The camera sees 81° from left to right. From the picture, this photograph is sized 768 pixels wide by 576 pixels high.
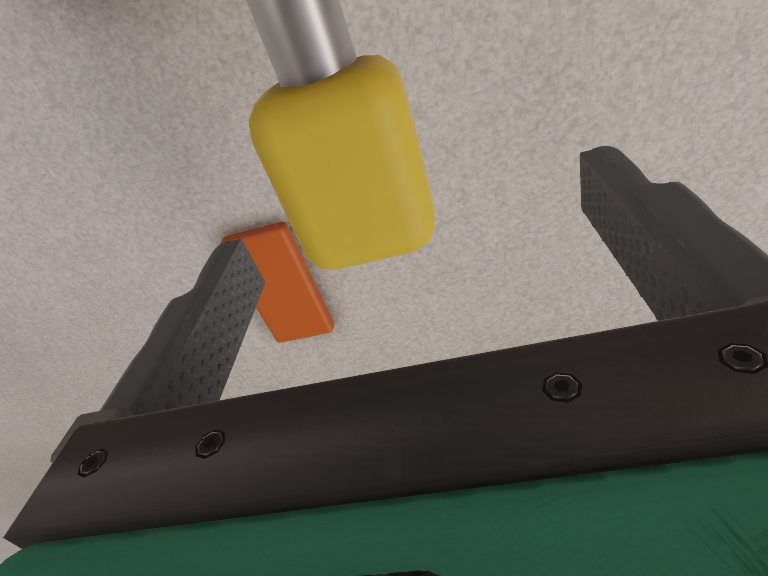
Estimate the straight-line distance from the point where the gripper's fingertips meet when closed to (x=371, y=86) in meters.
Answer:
0.064

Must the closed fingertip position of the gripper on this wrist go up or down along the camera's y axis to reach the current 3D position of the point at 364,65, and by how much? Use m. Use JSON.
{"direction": "up", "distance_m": 0.068}

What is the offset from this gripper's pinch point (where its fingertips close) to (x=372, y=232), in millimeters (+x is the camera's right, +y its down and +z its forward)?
(-13, -5, 62)

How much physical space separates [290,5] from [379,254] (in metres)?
0.109

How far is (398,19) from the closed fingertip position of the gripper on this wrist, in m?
0.200

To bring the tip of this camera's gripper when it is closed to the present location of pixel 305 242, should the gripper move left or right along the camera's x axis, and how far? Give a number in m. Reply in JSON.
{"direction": "left", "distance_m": 0.045}

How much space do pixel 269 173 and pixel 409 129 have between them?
0.065m

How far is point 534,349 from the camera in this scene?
2.51 inches

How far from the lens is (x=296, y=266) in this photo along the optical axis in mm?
383

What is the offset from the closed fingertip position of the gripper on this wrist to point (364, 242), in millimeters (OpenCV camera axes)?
(-17, 0, 65)

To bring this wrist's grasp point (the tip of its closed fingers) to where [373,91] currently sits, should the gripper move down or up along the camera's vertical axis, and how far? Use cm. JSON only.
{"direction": "up", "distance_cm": 5.6}

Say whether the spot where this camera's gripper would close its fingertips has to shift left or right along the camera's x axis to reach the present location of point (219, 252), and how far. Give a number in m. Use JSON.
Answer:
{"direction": "left", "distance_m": 0.062}

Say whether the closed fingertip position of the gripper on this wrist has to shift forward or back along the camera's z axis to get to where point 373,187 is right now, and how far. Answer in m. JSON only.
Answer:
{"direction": "forward", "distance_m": 0.048}

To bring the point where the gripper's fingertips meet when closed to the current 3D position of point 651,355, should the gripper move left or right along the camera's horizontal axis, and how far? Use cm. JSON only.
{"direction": "right", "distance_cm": 2.7}

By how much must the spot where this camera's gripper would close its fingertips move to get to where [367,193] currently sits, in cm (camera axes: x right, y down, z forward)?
(-1.5, -2.0, 5.0)

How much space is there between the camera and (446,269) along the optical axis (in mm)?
401

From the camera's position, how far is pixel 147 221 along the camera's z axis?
0.378 meters

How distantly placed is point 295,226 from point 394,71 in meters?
0.082

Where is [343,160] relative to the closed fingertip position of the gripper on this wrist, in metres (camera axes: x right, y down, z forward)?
(-0.024, -0.033, 0.041)

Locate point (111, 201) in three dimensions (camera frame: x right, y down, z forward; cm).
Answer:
(-22.1, -7.0, 36.8)
